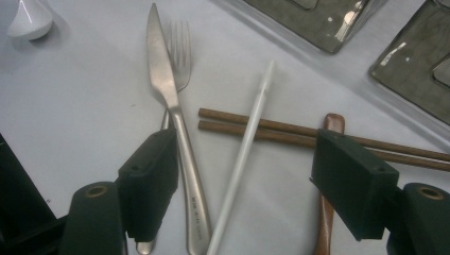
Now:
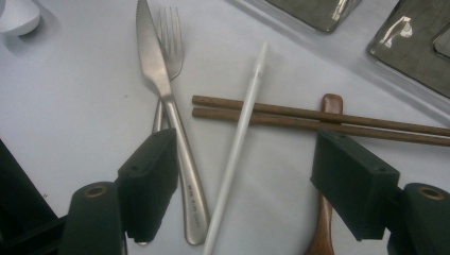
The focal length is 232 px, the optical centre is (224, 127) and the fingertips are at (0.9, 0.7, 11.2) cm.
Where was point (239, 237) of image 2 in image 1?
[240, 250]
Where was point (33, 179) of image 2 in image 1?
[37, 183]
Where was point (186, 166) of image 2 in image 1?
[190, 177]
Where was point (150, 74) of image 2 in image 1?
[158, 85]
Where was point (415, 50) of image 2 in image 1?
[414, 75]
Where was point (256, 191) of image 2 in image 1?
[259, 205]
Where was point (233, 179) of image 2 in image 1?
[236, 192]
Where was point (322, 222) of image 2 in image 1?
[322, 238]
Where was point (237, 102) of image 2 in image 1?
[242, 117]
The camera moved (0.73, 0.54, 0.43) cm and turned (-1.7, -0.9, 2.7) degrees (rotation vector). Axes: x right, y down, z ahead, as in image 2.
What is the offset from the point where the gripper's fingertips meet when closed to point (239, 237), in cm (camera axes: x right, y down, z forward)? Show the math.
Match in image 1: (240, 250)
Lens distortion: small
With the camera's turn undone = (240, 250) rotated by (1.7, 0.9, -2.7) degrees = (249, 241)
Parallax in x = 249 - 239 = 10 px
Pixels from centre = 249 - 224 = 25 px
Depth = (focal length × move right - pixels from centre × move ahead) / parallax = (232 × 0.73 - 25 × 0.43) / 10 = (169.36 - 10.75) / 10 = 158.61 / 10 = 15.9 cm
Right of the camera = (x - centre x) × depth / focal length = (239 - 224) × 15.9 / 232 = 1.0 cm
Down from the camera = (y - centre y) × depth / focal length = (237 - 127) × 15.9 / 232 = 7.5 cm
Offset = (right, down, depth) - fingertips = (1.0, 7.5, 15.9) - (0.9, 0.7, 11.2) = (0.1, 6.8, 4.7) cm
Between the fingers? no
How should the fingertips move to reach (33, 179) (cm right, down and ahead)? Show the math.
Match in image 1: (37, 183)
Lens distortion: small
With the camera's turn undone = (37, 183) rotated by (1.7, 0.9, -2.7) degrees = (47, 184)
Parallax in x = 47 - 33 = 14 px
Pixels from centre = 47 - 224 = -177 px
Depth = (focal length × move right - pixels from centre × move ahead) / parallax = (232 × 0.73 - (-177) × 0.43) / 14 = (169.36 - (-76.11)) / 14 = 245.47 / 14 = 17.5 cm
Right of the camera ≈ -14.6 cm
Down from the camera ≈ 3.9 cm
Offset = (right, down, depth) - fingertips = (-14.6, 3.9, 17.5) - (0.9, 0.7, 11.2) = (-15.5, 3.2, 6.3) cm
Between the fingers? no
